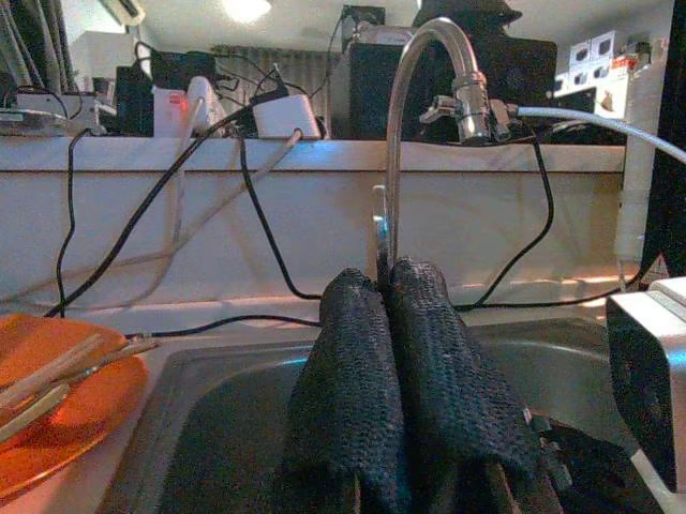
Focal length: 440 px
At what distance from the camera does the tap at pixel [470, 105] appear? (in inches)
12.9 inches.
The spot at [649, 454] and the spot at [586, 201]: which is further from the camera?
The spot at [586, 201].
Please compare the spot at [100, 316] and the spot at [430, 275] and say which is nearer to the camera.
The spot at [430, 275].
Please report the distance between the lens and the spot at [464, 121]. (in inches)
13.1 inches.
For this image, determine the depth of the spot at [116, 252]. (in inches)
18.2 inches.
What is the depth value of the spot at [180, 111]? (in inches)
19.2 inches.
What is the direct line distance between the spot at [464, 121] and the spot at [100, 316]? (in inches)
17.2 inches.
